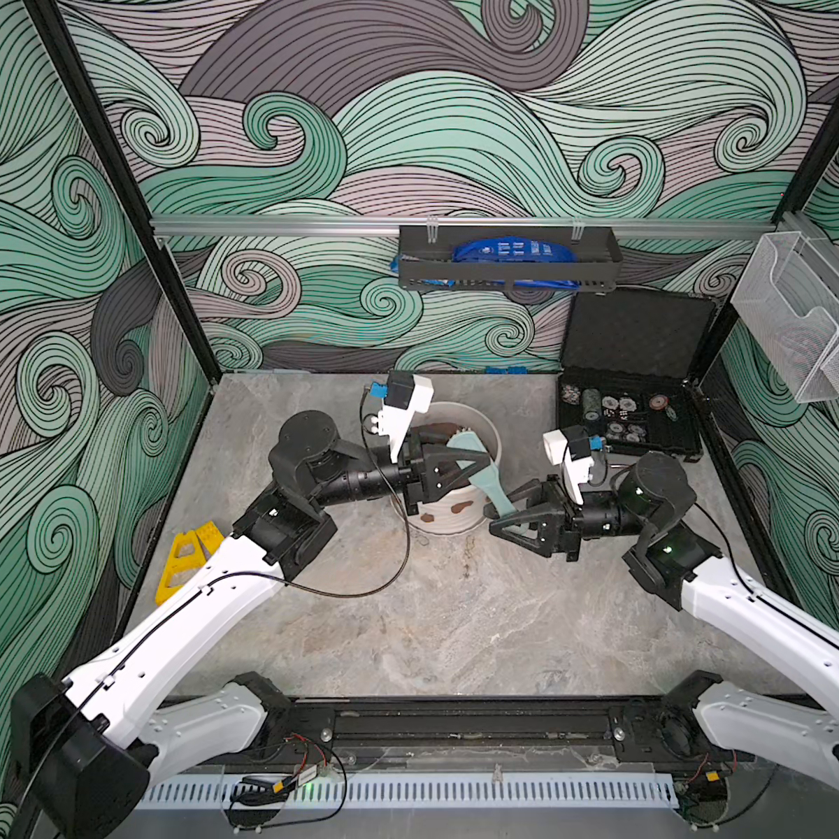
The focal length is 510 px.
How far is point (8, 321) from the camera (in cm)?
67.3
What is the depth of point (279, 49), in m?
0.773
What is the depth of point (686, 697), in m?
0.655
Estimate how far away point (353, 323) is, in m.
1.173
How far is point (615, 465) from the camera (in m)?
1.068
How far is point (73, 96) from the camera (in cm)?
78.4
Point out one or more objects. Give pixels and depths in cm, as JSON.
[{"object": "blue cable coil", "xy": [496, 249], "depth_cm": 94.3}, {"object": "black front base rail", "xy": [315, 721], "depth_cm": 76.0}]
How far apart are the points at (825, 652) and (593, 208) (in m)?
0.787
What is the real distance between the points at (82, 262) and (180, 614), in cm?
65.5
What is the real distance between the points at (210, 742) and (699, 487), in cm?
93.8
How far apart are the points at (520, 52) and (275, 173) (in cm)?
46.0
